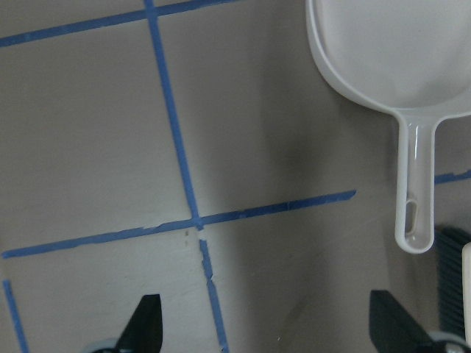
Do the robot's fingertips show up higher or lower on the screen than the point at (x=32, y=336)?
higher
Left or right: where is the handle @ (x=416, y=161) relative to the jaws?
right
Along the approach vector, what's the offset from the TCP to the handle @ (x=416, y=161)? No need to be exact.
0.17 m
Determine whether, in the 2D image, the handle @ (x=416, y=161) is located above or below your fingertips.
above
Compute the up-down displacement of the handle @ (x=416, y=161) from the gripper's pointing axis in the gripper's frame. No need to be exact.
up: 0.05 m
